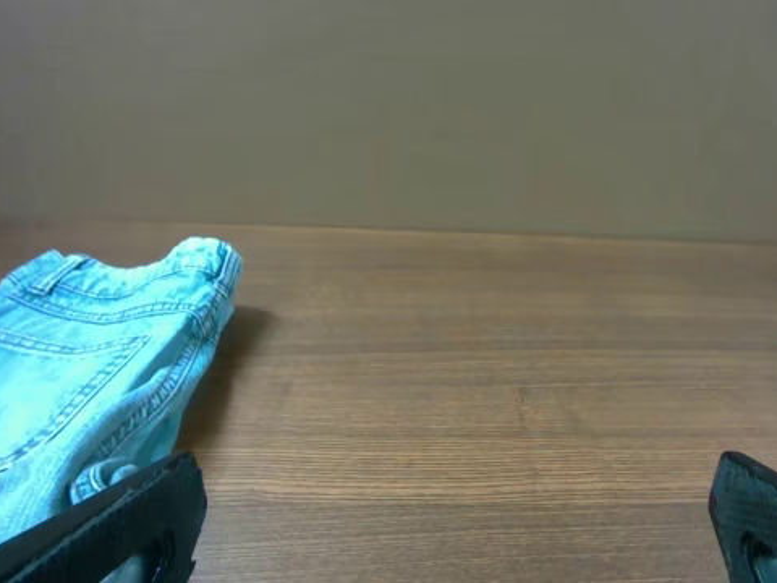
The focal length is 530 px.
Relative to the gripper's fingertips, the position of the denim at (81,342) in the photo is higher.
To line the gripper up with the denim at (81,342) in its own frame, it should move 27 cm left and 12 cm down.
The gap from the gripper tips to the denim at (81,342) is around 38 cm.
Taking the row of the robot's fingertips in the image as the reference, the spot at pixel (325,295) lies above it.
